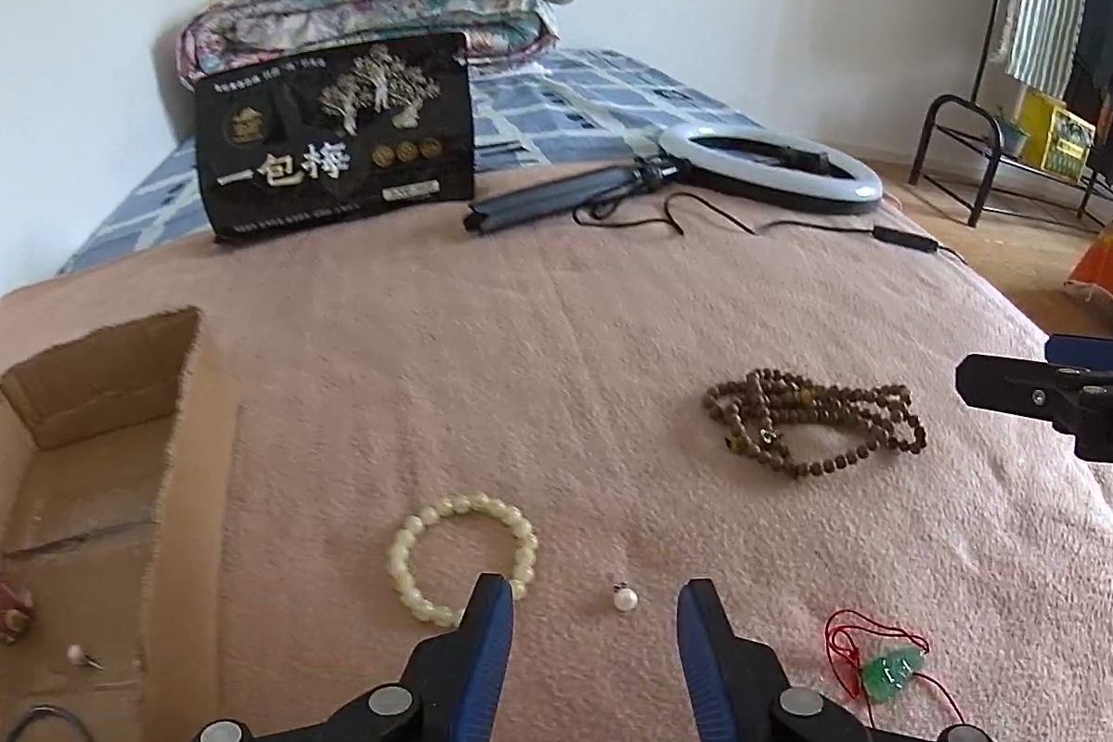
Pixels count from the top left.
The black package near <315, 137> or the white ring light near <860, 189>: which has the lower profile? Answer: white ring light
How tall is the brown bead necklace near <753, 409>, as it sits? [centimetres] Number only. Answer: 2.6
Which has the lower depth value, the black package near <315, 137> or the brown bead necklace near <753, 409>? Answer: brown bead necklace
